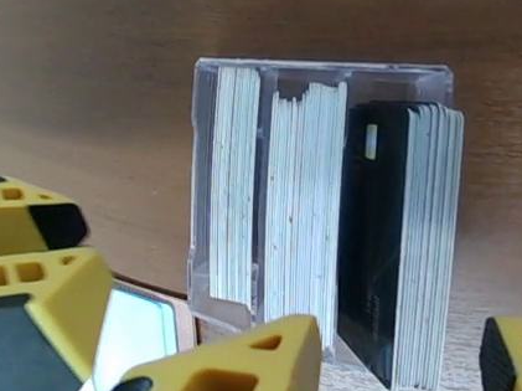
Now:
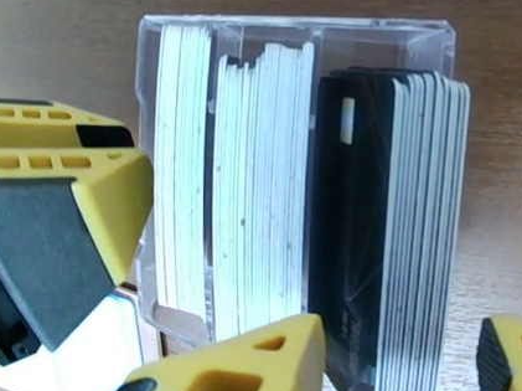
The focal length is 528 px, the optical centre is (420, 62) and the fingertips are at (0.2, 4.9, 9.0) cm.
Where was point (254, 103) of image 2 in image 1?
[301, 127]
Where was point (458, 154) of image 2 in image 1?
[455, 166]
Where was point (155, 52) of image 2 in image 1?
[211, 88]
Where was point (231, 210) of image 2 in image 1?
[281, 210]
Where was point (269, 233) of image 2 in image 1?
[311, 228]
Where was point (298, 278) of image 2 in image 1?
[333, 263]
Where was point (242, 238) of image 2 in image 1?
[289, 232]
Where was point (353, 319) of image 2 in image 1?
[376, 295]
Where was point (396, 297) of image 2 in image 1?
[410, 280]
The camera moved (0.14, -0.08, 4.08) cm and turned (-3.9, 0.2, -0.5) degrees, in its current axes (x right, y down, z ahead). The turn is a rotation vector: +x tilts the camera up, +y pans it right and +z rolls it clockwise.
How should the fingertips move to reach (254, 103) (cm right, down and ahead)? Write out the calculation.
Match in image 1: (301, 127)
Lens distortion: small
Without the rotation = (301, 127) rotated by (3.9, -0.2, 0.5) degrees = (299, 90)
Parallax in x = 299 − 254 = 45 px
Pixels from centre = 299 − 420 = -121 px
Depth = (focal length × move right − pixels from centre × move ahead) / parallax = (528 × 0.14 − (-121) × 4.08) / 45 = (73.92 − (-493.68)) / 45 = 567.6 / 45 = 12.6 cm
Right of the camera = (x − centre x) × depth / focal length = (254 − 420) × 12.6 / 528 = -4.0 cm
Down from the camera = (y − centre y) × depth / focal length = (103 − 62) × 12.6 / 528 = 1.0 cm
From the fingertips = (right, down, depth) − fingertips = (-4.0, 1.0, 12.6) − (0.2, 4.9, 9.0) = (-4.2, -3.9, 3.6) cm
Would closing now pinch that exact spot? no
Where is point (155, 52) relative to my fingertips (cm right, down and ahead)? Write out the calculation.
Match in image 1: (211, 88)
Lens distortion: too large to triangulate
Depth by eye ≈ 14.7 cm
Right of the camera ≈ -8.2 cm
Down from the camera ≈ -0.3 cm
From the fingertips = (right, down, depth) − fingertips = (-8.2, -0.3, 14.7) − (0.2, 4.9, 9.0) = (-8.4, -5.2, 5.7) cm
Would closing now pinch that exact spot? no
